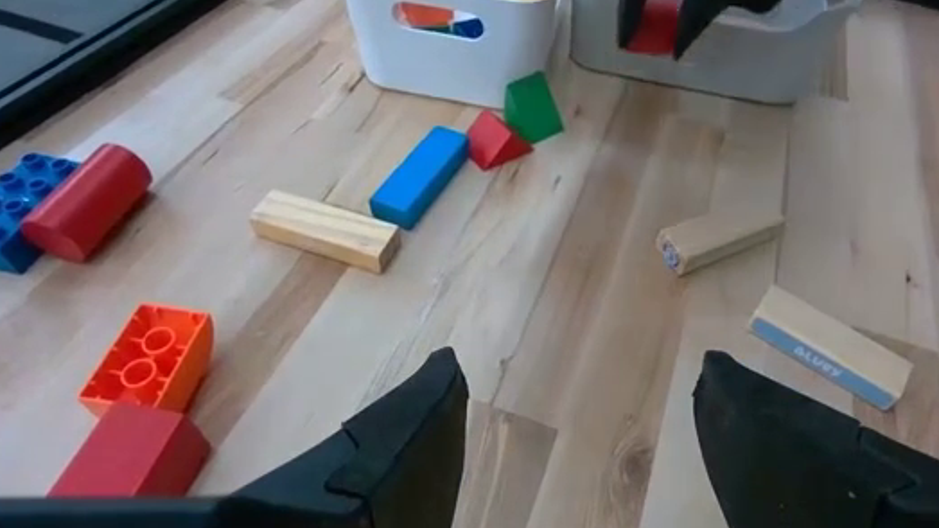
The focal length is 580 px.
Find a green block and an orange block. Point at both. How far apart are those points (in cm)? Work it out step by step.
Green block: pixel (528, 103), depth ≈ 37.9 cm
Orange block: pixel (153, 367), depth ≈ 24.1 cm
Offset in the image plane ≈ 21.9 cm
Depth offset = 37.9 - 24.1 = 13.8 cm
Straight-line distance = √(offset in the image plane² + depth offset²) = √(21.9² + 13.8²) = 25.9 cm
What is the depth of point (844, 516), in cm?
6.3
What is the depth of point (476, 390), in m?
0.270
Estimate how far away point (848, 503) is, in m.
0.062
